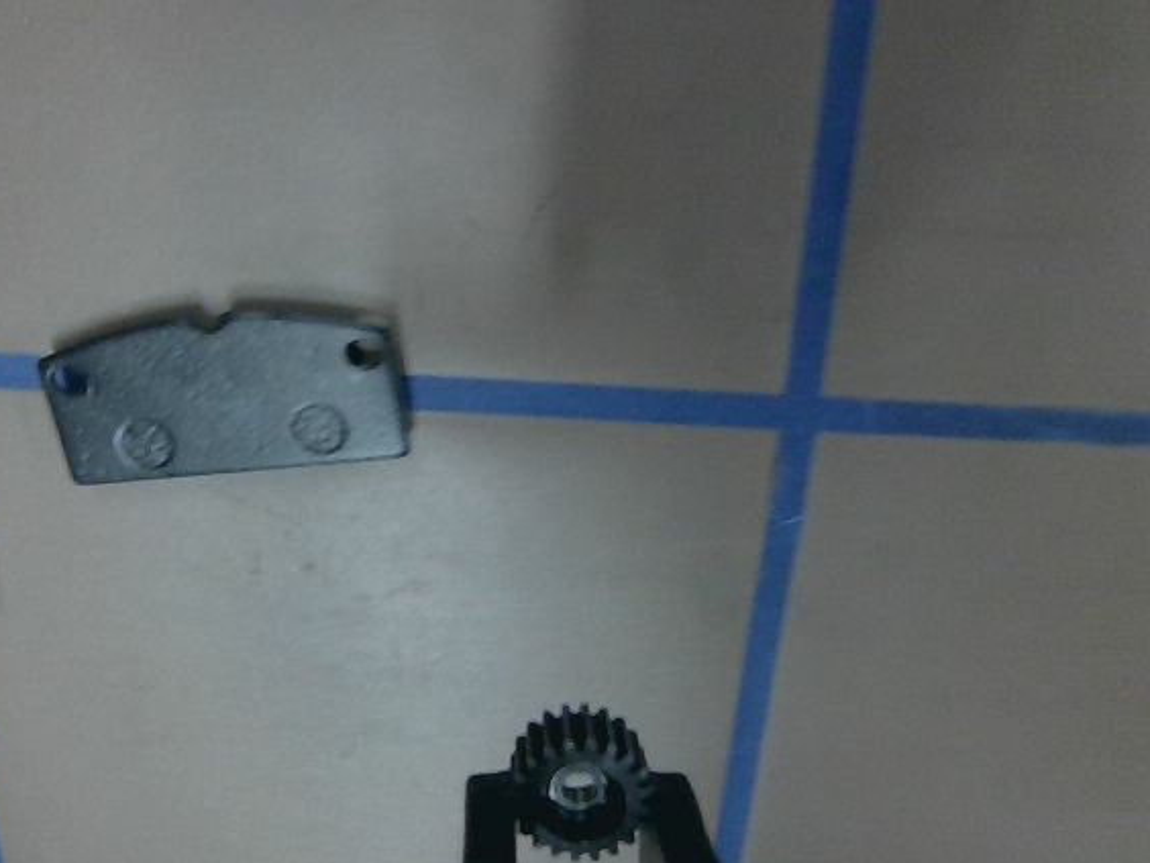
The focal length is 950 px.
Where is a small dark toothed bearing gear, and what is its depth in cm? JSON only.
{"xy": [576, 764], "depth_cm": 14.7}
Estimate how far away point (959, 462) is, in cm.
25.8
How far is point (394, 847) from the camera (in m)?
0.31
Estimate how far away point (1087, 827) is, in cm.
31.0
